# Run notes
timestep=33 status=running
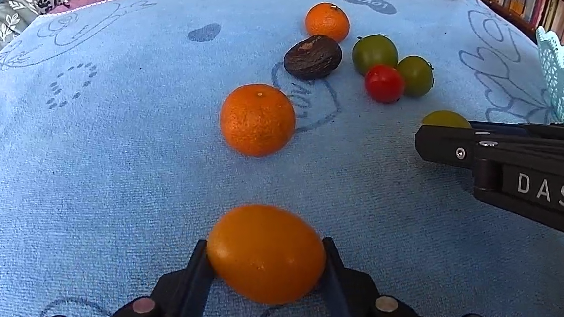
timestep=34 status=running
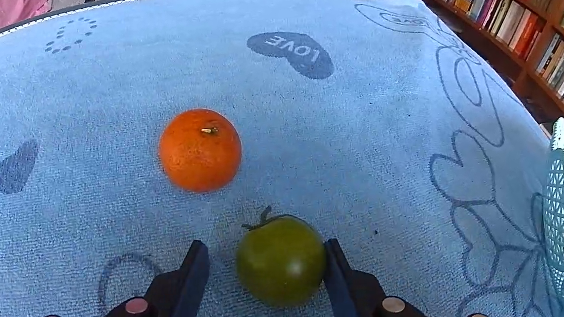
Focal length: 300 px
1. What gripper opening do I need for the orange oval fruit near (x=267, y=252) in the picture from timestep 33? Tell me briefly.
Looks like 4.3 centimeters.
